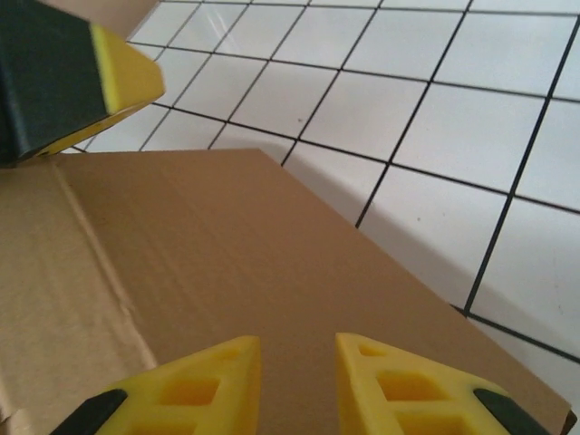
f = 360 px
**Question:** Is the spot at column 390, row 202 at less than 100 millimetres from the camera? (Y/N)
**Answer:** N.

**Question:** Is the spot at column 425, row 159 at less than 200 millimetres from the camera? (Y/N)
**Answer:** N.

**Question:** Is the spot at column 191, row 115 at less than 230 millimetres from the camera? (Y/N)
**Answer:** N.

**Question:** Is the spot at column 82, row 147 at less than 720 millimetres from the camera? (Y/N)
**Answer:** Y.

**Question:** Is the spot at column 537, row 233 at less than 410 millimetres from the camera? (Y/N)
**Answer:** Y.

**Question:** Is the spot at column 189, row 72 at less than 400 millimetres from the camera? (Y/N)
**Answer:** N.

